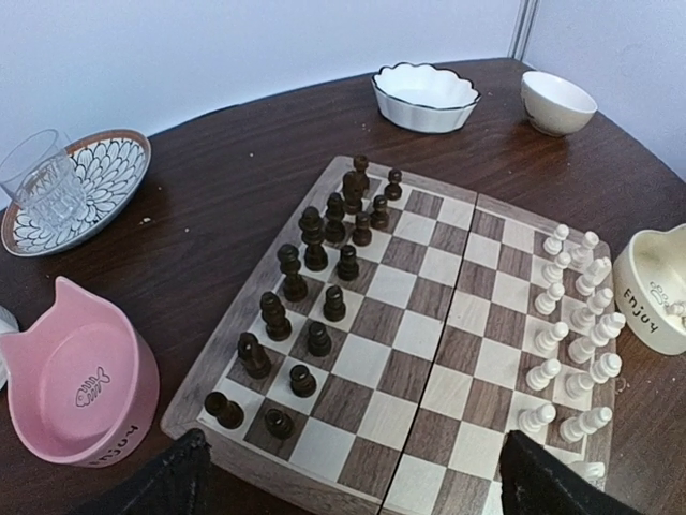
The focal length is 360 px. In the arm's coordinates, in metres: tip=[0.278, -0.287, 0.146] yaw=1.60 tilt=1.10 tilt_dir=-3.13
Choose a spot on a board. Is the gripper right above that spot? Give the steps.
Board: pixel (411, 412)
Spot straight below the gripper: (349, 483)
Error right in the image ≈ 0.035 m
Error up in the image ≈ 0.043 m
Image right, in the arm's axes = (cos(yaw), sin(yaw)) = (cos(1.60), sin(1.60)) = (-0.029, 1.000)
Image up, in the arm's axes = (-sin(yaw), cos(yaw)) = (-1.000, -0.029)
Move = error right · image right + error up · image up = 0.035 · (-0.029, 1.000) + 0.043 · (-1.000, -0.029) = (-0.044, 0.034) m
Goal = tip + move = (0.278, -0.287) + (-0.044, 0.034) = (0.234, -0.253) m
Length of the move = √((-0.044)² + 0.034²) = 0.056 m
Lined up (within 0.02 m)? 0.056 ≥ 0.02, so no
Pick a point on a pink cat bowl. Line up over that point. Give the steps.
Pink cat bowl: pixel (81, 369)
Spot straight below the gripper: (349, 483)
Error right in the image ≈ -0.211 m
Error up in the image ≈ 0.056 m
Image right, in the arm's axes = (cos(yaw), sin(yaw)) = (cos(1.60), sin(1.60)) = (-0.029, 1.000)
Image up, in the arm's axes = (-sin(yaw), cos(yaw)) = (-1.000, -0.029)
Move = error right · image right + error up · image up = -0.211 · (-0.029, 1.000) + 0.056 · (-1.000, -0.029) = (-0.050, -0.213) m
Goal = tip + move = (0.278, -0.287) + (-0.050, -0.213) = (0.228, -0.500) m
Length of the move = √((-0.050)² + (-0.213)²) = 0.219 m
Lined up before the move (within 0.02 m)? 0.219 ≥ 0.02, so no
